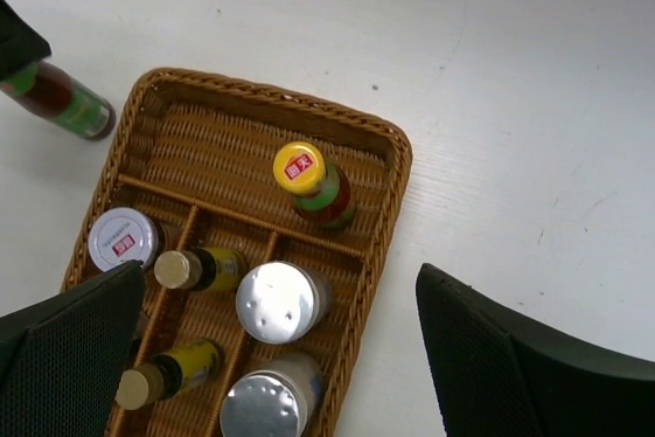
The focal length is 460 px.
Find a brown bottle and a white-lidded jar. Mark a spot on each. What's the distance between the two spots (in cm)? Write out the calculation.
Brown bottle: at (47, 91), depth ≈ 42.8 cm
White-lidded jar: at (270, 406), depth ≈ 31.3 cm
Gap across the image ≈ 33.1 cm
Depth gap = 42.8 - 31.3 = 11.5 cm
Total distance = sqrt(gap across the image^2 + depth gap^2) = sqrt(33.1^2 + 11.5^2) = 35.0 cm
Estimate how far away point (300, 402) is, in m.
0.32
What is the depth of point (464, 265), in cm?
45.9
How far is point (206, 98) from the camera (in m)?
0.49
